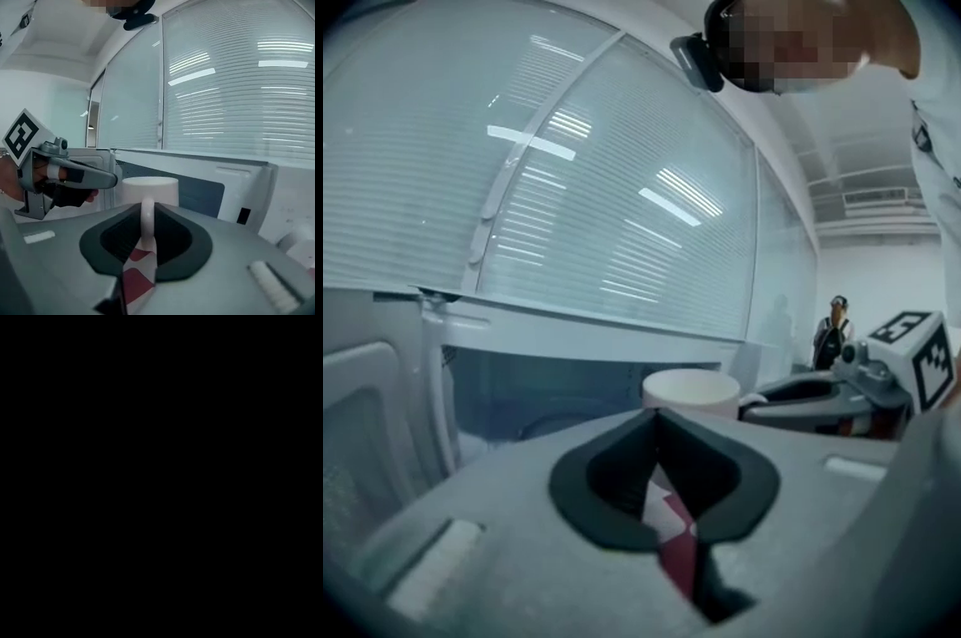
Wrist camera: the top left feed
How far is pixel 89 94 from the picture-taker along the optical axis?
2.057 meters

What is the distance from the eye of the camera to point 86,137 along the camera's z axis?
7.180 feet

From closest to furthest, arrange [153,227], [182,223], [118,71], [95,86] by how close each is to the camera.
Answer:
[182,223] → [153,227] → [118,71] → [95,86]

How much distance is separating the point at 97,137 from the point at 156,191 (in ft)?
5.701

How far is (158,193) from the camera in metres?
0.112

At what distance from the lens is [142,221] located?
0.096 metres

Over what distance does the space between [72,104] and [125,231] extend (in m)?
2.981

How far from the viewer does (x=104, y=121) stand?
128.3cm

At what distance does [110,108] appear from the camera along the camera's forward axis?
1.160 m

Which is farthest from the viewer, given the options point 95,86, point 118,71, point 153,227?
point 95,86

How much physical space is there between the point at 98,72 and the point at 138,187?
8.790ft

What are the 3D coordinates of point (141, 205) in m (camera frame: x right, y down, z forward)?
(-0.017, 0.050, 0.101)

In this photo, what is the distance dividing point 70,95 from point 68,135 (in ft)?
3.218

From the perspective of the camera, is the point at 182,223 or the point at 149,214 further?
the point at 149,214

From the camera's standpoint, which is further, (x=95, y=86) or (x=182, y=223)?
(x=95, y=86)

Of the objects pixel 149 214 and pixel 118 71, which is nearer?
pixel 149 214

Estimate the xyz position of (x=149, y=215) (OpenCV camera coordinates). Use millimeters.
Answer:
(-8, 60, 96)

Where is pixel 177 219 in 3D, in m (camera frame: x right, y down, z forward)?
(0.016, 0.048, 0.073)

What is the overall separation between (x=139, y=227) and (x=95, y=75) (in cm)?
286.3

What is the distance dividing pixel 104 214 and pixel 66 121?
9.333 feet

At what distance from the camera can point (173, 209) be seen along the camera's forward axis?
8.9 cm

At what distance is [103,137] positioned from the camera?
1.321m

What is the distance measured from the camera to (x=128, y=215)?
3.09 inches
